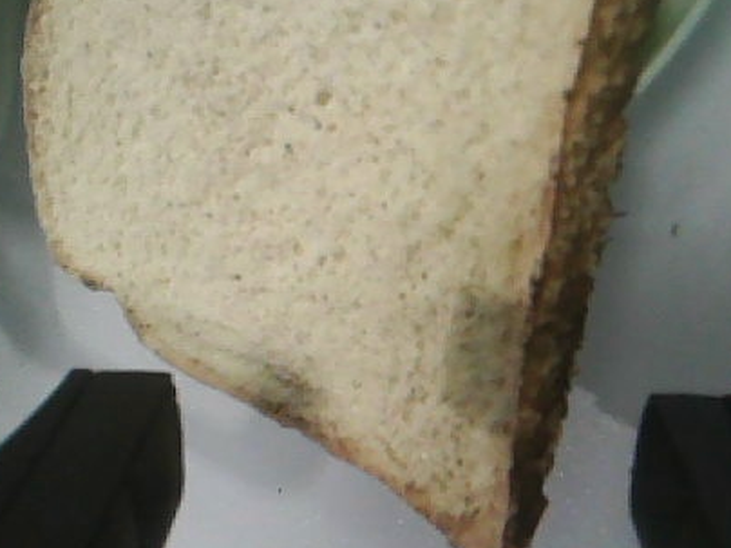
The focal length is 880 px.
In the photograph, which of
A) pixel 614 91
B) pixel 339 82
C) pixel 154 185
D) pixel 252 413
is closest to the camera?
pixel 614 91

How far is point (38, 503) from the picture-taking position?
85 millimetres

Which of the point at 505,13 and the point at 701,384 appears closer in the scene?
the point at 505,13

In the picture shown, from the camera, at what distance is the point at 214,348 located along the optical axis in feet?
0.586

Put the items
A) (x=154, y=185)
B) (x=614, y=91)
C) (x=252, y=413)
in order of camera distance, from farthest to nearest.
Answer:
(x=252, y=413) > (x=154, y=185) > (x=614, y=91)

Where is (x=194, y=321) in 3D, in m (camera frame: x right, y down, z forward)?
(-0.034, 0.009, 0.181)

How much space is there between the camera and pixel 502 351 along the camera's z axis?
0.434 ft

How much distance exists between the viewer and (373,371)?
5.96 inches

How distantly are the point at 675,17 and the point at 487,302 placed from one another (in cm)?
5.0

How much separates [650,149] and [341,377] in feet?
0.215

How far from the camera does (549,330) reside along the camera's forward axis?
129 millimetres

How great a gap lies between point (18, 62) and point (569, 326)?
16.7cm

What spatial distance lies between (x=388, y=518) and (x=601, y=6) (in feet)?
0.448

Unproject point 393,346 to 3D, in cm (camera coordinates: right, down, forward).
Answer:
(0.5, 1.2, 14.7)

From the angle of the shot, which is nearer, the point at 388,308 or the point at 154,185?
the point at 388,308

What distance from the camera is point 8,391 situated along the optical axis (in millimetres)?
322

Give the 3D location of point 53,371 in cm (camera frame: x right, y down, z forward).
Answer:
(-10.2, 3.2, 29.8)

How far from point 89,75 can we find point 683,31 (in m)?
0.122

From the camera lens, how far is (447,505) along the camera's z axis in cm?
14.6

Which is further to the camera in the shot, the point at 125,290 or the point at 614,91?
the point at 125,290

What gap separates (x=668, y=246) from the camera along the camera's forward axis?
148 millimetres

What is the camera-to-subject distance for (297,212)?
0.156m

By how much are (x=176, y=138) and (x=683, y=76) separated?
0.311 ft
